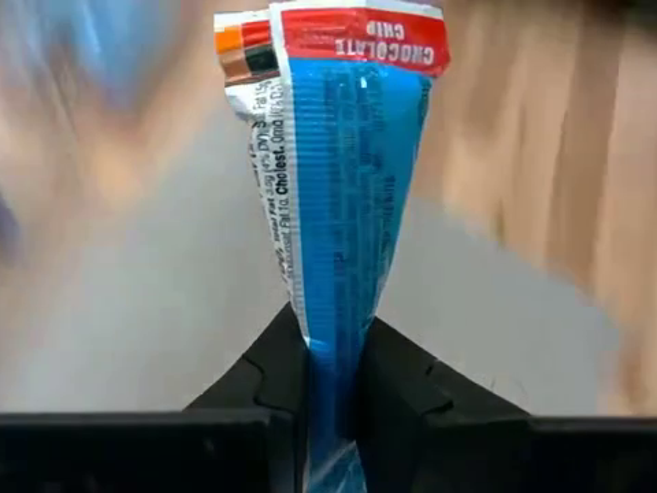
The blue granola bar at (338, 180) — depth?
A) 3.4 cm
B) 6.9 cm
B

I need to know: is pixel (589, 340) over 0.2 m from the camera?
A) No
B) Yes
B

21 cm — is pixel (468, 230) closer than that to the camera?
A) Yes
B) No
B

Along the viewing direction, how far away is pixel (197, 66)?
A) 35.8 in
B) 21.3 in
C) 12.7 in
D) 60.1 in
C

